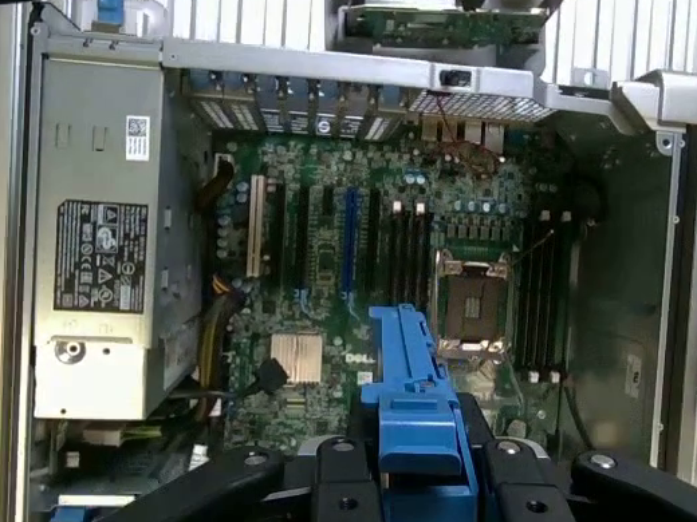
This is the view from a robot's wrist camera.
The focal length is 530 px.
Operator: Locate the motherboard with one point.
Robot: (386,245)
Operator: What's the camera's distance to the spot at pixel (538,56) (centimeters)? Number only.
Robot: 49.4
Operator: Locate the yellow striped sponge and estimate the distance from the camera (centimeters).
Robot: not found
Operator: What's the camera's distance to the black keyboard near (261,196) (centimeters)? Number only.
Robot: no black keyboard in this image
